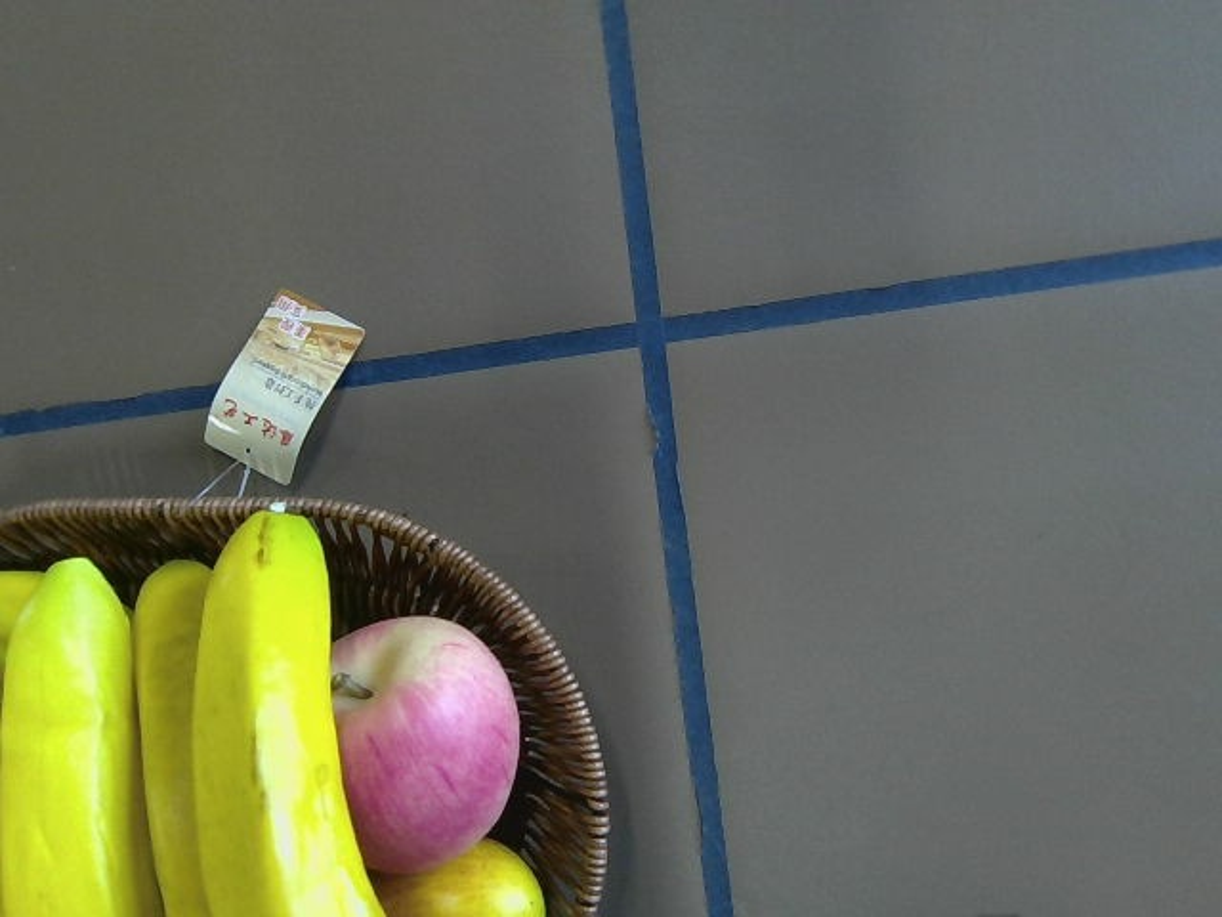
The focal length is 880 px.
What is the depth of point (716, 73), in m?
0.344
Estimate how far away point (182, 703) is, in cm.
29.0
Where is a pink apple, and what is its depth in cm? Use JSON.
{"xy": [430, 740], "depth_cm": 27.5}
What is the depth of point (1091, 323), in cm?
32.9
